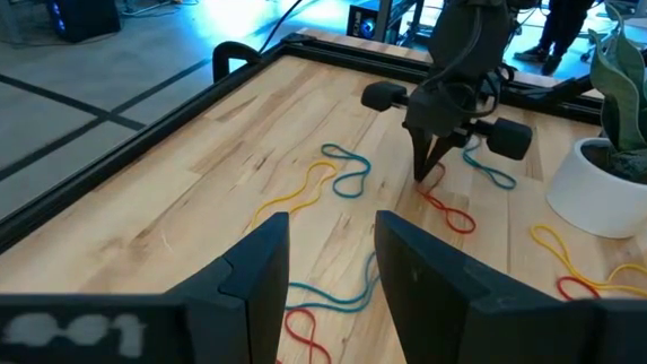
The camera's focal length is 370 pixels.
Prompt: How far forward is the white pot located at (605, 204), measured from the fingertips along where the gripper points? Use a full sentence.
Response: Looking down the gripper's axis, the fingertips are behind the white pot by 0.253 meters.

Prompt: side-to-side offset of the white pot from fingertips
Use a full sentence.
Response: To be in line with the white pot, the fingertips should slide 0.312 meters to the right.

